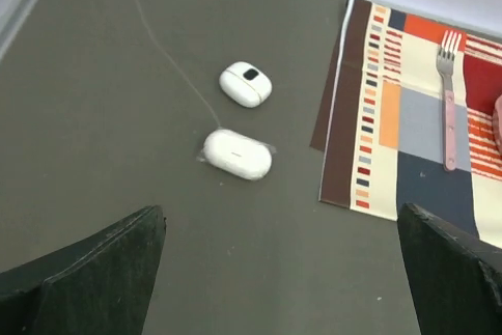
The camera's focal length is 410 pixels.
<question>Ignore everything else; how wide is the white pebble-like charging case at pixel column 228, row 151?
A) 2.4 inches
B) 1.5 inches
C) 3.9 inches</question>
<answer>B) 1.5 inches</answer>
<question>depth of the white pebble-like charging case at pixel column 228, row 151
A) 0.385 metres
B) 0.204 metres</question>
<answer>A) 0.385 metres</answer>
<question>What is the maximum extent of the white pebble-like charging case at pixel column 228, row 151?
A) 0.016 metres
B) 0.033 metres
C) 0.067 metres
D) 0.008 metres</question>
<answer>C) 0.067 metres</answer>
